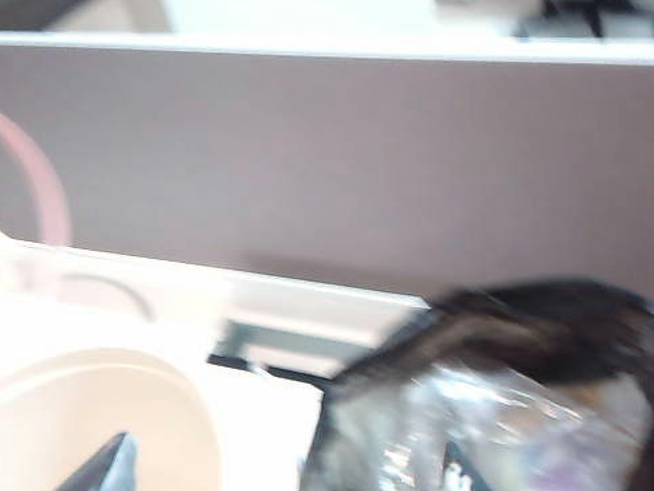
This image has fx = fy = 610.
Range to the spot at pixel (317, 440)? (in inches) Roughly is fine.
around 16 inches
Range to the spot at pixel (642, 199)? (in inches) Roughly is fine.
around 22 inches
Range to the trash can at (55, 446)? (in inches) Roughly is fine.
around 19 inches
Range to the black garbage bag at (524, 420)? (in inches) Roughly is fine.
around 13 inches
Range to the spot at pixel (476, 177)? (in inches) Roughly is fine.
around 23 inches
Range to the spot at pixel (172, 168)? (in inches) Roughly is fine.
around 29 inches
